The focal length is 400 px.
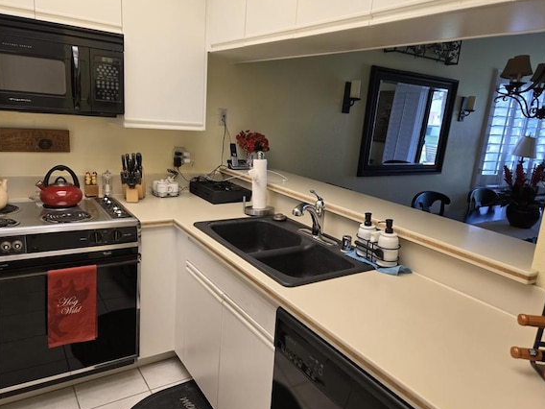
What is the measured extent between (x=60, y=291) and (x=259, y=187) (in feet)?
3.55

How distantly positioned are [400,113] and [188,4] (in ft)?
7.36

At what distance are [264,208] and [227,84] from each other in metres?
1.00

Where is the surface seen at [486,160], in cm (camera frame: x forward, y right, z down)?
(456, 242, -49)

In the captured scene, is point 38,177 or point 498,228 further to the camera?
point 498,228

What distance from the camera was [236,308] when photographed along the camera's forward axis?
1602 millimetres

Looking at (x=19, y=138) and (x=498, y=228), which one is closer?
(x=19, y=138)

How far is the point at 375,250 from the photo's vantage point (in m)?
1.57

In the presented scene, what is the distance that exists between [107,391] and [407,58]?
11.3 ft

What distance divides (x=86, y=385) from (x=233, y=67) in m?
2.10

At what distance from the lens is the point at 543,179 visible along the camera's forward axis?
11.5 ft

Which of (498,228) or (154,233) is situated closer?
(154,233)

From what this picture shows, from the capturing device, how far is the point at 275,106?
9.82 feet

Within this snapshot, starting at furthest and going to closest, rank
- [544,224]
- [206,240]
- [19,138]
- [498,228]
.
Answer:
1. [498,228]
2. [19,138]
3. [206,240]
4. [544,224]

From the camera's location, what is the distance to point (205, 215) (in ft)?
7.14

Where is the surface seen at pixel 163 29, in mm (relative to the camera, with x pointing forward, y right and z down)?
(2186, -588, -945)

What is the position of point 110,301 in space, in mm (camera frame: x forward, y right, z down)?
(2005, -803, 484)

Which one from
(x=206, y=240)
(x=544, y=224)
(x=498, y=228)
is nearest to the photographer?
(x=544, y=224)

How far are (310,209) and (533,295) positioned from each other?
36.7 inches

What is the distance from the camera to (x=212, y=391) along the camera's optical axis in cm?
187

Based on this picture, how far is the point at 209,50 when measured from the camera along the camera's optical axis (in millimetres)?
2338

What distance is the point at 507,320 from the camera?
125cm

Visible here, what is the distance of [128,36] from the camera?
2.09 metres
